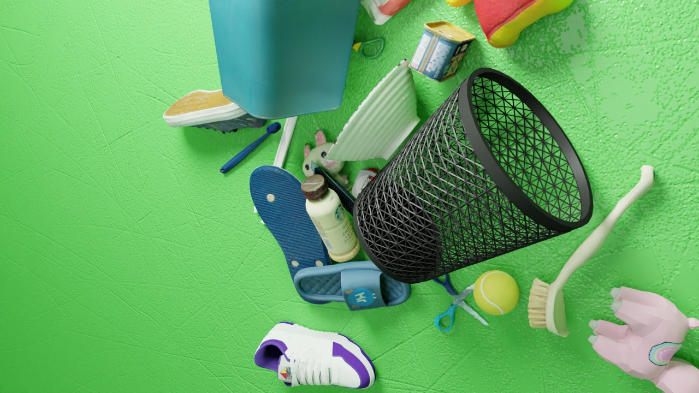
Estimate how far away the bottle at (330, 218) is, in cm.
82.2
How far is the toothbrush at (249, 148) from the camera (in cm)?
93.2
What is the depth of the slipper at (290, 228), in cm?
90.6
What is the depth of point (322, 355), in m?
0.90
